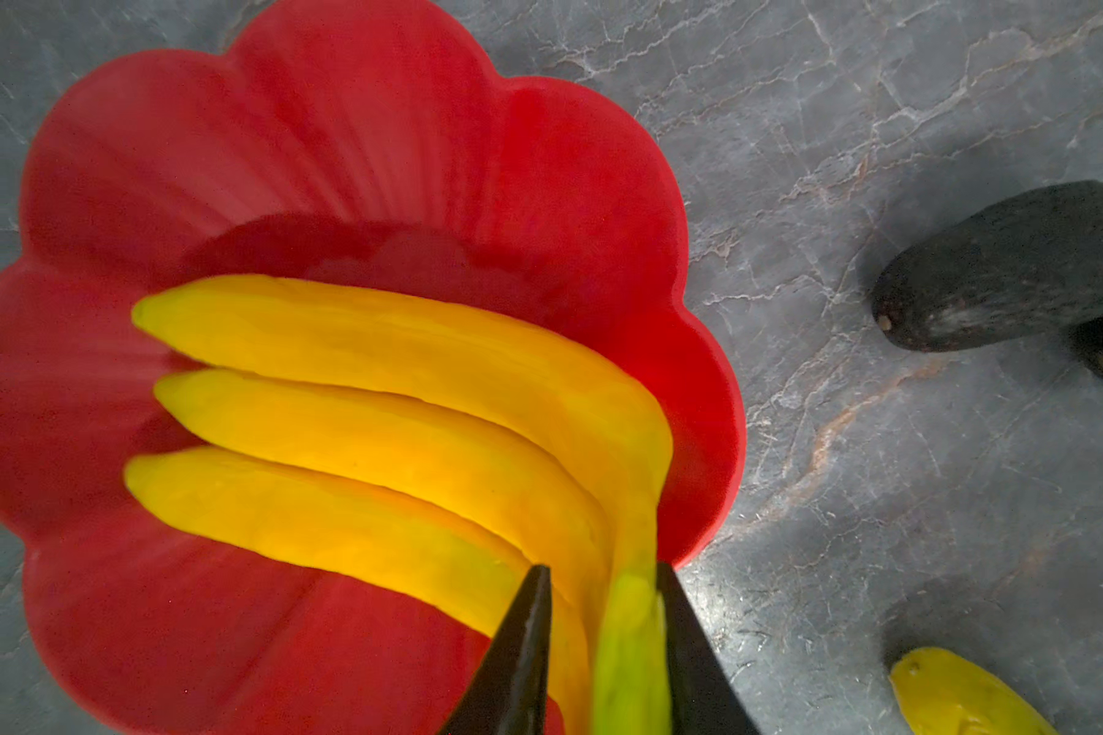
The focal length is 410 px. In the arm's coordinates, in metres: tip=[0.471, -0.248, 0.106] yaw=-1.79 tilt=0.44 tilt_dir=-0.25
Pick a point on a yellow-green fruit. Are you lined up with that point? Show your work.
Yellow-green fruit: at (953, 700)
Where the gripper would land: (590, 593)
Offset right in the image ≈ 0.145 m
Offset up in the image ≈ -0.080 m
Image right, in the arm's axes = (cos(yaw), sin(yaw)) = (cos(-1.79), sin(-1.79)) = (-0.217, -0.976)
Image up, in the arm's axes = (-sin(yaw), cos(yaw)) = (0.976, -0.217)
Move = offset right × image right + offset up × image up = 0.145 × (-0.217, -0.976) + (-0.080) × (0.976, -0.217) = (-0.110, -0.124) m
Target = tip + move = (0.471, -0.248) + (-0.110, -0.124) = (0.361, -0.372) m
Distance to move = √((-0.110)² + (-0.124)²) = 0.166 m
Lined up (within 0.02 m)? 0.166 ≥ 0.02, so no
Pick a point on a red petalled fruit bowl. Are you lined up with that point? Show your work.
Red petalled fruit bowl: at (341, 154)
Where the gripper would land: (590, 593)
Offset right in the image ≈ -0.092 m
Offset up in the image ≈ 0.119 m
Image right, in the arm's axes = (cos(yaw), sin(yaw)) = (cos(-1.79), sin(-1.79)) = (-0.217, -0.976)
Image up, in the arm's axes = (-sin(yaw), cos(yaw)) = (0.976, -0.217)
Move = offset right × image right + offset up × image up = -0.092 × (-0.217, -0.976) + 0.119 × (0.976, -0.217) = (0.136, 0.064) m
Target = tip + move = (0.471, -0.248) + (0.136, 0.064) = (0.607, -0.184) m
Distance to move = √(0.136² + 0.064²) = 0.150 m
Lined up (within 0.02 m)? 0.150 ≥ 0.02, so no
